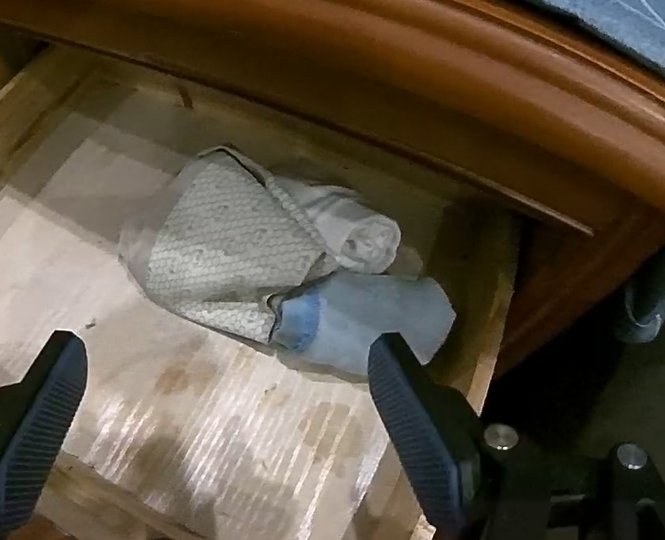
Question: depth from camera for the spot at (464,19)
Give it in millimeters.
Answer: 120 millimeters.

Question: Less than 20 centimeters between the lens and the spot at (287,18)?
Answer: Yes.

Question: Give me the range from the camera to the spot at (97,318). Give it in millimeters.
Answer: 282 millimeters.

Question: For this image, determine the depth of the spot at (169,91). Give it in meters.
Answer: 0.370 meters.

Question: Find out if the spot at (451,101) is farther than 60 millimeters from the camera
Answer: Yes.

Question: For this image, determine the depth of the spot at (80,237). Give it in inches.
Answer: 12.0 inches.

